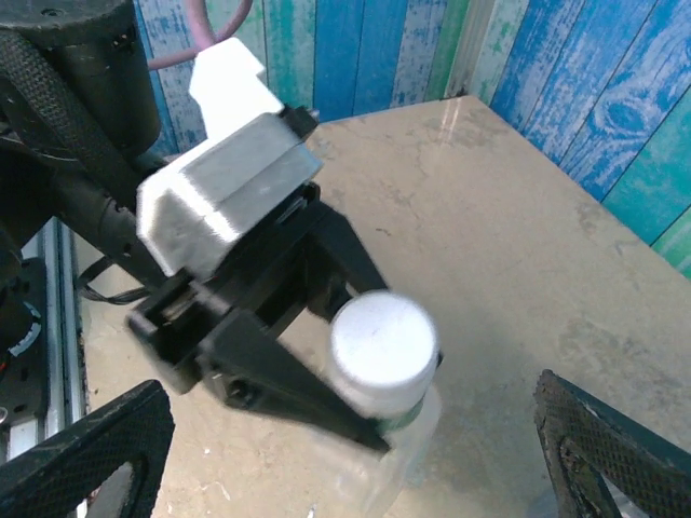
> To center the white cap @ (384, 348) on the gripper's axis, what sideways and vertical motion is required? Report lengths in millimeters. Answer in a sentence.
Move the gripper 12 mm right and 25 mm down.
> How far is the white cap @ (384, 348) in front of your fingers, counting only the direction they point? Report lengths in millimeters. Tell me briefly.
Estimated 49 mm.
